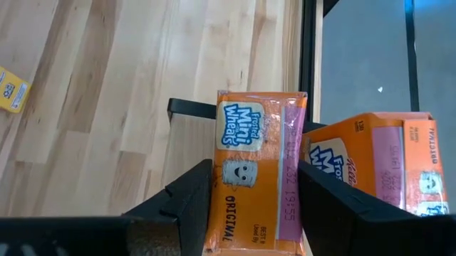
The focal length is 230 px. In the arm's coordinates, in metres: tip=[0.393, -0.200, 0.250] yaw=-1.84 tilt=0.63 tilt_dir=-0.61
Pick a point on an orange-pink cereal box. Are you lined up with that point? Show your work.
Orange-pink cereal box: at (257, 171)
Spot straight below the gripper: (254, 167)
Gap right in the image ≈ -0.005 m
Gap up in the image ≈ -0.002 m
Image right, in the arm's axes = (cos(yaw), sin(yaw)) = (cos(-1.84), sin(-1.84)) = (-0.266, -0.964)
Image up, in the arm's axes = (-sin(yaw), cos(yaw)) = (0.964, -0.266)
Move = gap right × image right + gap up × image up = -0.005 × (-0.266, -0.964) + (-0.002) × (0.964, -0.266) = (-0.001, 0.005) m
Target = tip + move = (0.393, -0.200) + (-0.001, 0.005) = (0.392, -0.195) m
Length of the move = √((-0.001)² + 0.005²) = 0.005 m
Lined up (within 0.02 m)? 0.005 < 0.02, so yes
